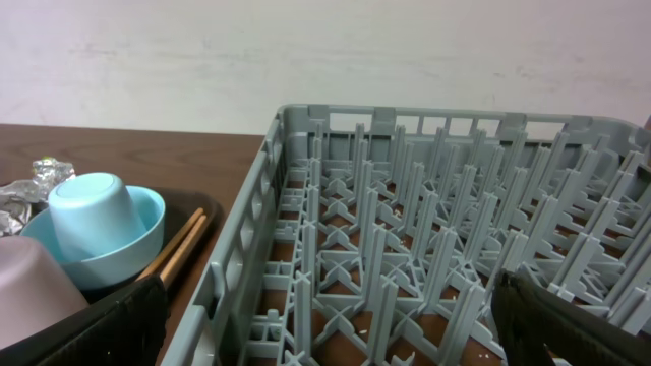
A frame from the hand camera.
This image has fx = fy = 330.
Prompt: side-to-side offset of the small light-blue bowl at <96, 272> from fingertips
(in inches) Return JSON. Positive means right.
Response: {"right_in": -7.7}

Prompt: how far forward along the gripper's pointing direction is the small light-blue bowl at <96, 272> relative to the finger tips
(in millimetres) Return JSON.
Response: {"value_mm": 150}

